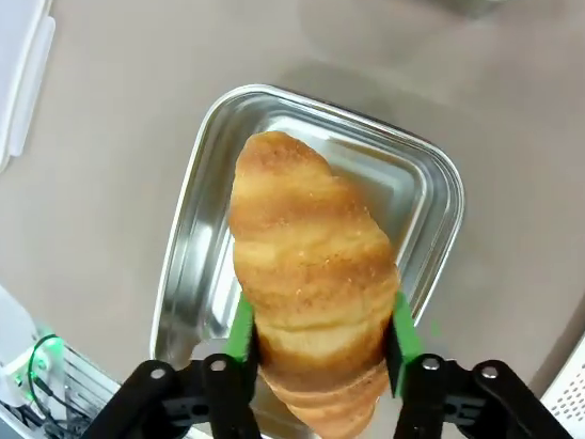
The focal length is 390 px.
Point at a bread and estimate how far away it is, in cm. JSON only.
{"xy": [306, 269], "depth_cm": 11.2}
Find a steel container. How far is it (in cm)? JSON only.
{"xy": [429, 193], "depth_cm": 21.3}
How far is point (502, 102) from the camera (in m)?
0.203
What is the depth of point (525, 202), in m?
0.210
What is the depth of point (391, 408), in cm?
24.3
